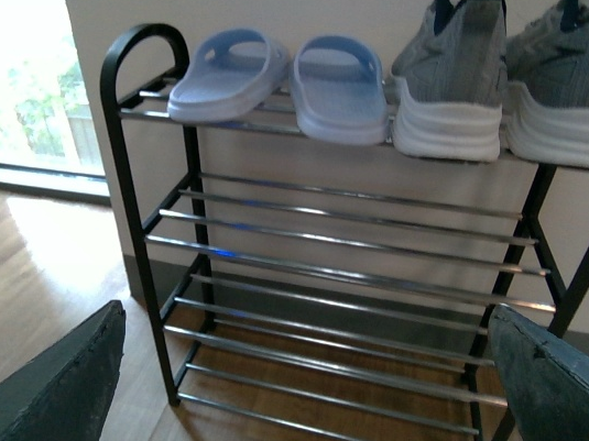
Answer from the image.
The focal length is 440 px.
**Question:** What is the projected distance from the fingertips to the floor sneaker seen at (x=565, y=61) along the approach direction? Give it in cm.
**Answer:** About 25 cm along the axis.

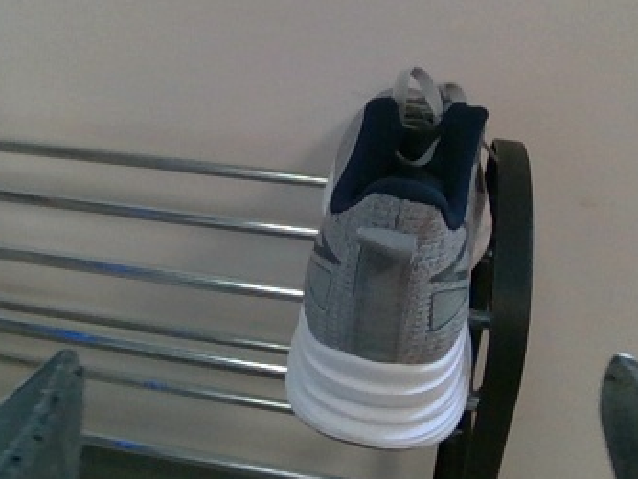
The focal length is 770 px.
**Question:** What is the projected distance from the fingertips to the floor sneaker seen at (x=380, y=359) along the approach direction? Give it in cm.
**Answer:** About 16 cm along the axis.

